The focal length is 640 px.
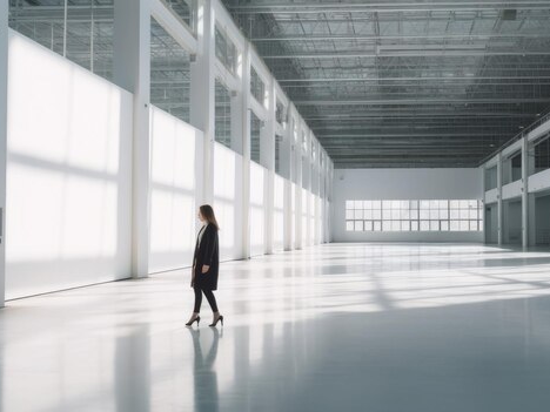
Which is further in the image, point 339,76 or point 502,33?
point 339,76

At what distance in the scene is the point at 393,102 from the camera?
41.1 metres

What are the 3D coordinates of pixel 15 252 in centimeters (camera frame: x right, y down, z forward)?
(-508, 92, 1283)

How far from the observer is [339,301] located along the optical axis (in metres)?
12.8

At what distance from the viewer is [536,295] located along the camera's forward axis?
1362cm

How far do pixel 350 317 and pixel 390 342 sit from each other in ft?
7.72

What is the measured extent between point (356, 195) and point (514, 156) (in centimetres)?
2011

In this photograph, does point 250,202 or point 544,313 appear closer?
point 544,313

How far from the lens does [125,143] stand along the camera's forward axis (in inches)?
702

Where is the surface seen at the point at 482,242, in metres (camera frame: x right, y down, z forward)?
(22.66, 3.98, 69.00)

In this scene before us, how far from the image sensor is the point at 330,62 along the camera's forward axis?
118 ft

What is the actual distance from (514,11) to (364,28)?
7.55 m

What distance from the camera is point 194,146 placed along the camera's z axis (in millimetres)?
22928

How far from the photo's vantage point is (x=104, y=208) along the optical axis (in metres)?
16.5

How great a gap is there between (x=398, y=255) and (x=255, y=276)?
17.4 meters

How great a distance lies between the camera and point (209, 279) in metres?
9.20

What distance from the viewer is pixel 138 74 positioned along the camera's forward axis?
1789 centimetres

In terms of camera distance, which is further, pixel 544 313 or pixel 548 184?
pixel 548 184

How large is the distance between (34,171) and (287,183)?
1231 inches

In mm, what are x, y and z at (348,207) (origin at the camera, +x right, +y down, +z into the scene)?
(8598, 137, 74612)

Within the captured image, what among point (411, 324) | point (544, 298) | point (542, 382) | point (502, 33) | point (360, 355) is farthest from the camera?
point (502, 33)

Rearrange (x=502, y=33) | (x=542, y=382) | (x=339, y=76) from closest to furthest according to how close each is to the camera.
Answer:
(x=542, y=382) < (x=502, y=33) < (x=339, y=76)

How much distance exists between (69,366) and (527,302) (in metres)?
9.02
